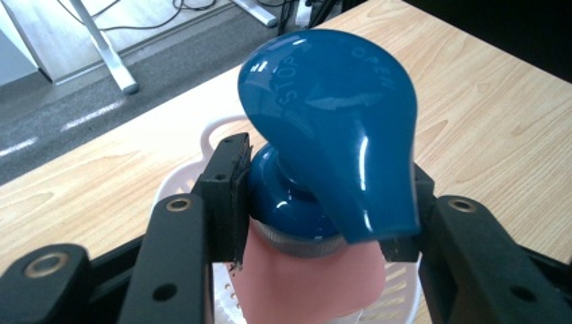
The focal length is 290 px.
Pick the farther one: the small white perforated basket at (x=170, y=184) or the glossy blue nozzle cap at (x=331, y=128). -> That would be the small white perforated basket.
